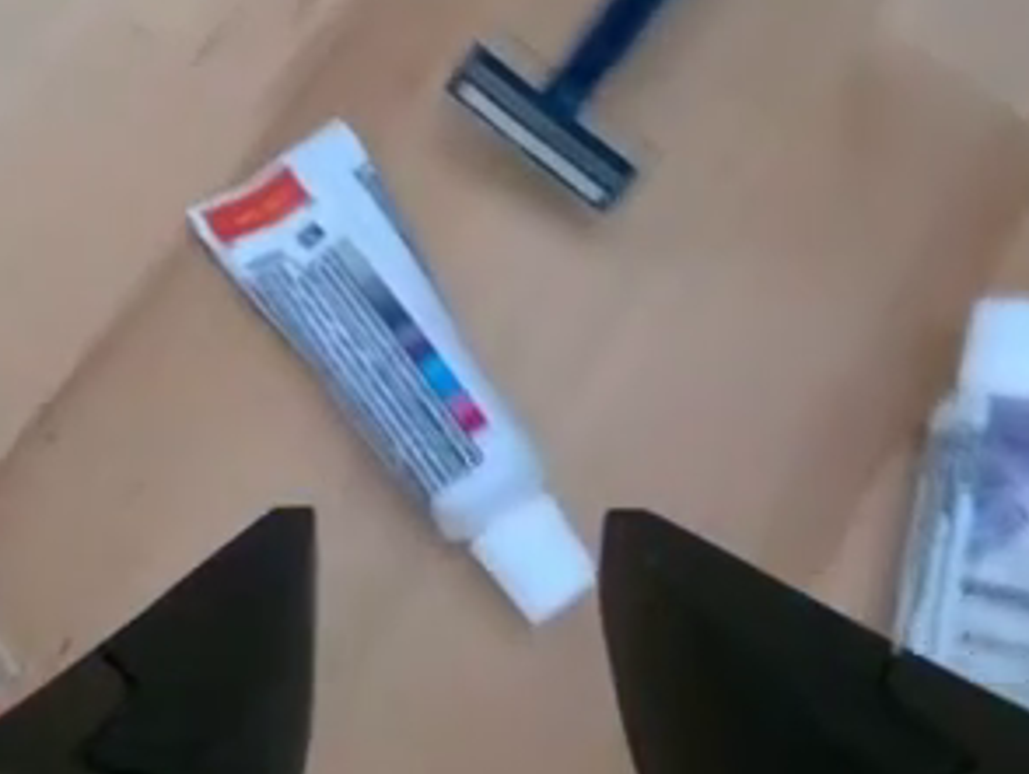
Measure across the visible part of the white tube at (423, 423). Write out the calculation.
Real size ≈ 10.2 cm
Endpoints: (264, 166), (544, 619)
Size in the image = sqrt((544 - 264)^2 + (619 - 166)^2) = 533 px
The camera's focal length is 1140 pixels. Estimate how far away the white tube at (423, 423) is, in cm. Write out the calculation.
Depth = focal length * real size / size in the image = 1140 * 10.2 / 533 = 21.8 cm
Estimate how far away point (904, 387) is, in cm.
22.3
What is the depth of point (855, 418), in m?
0.220
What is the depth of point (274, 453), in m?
0.213
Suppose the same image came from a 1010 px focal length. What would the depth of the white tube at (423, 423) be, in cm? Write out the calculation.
Depth = focal length * real size / size in the image = 1010 * 10.2 / 533 = 19.3 cm
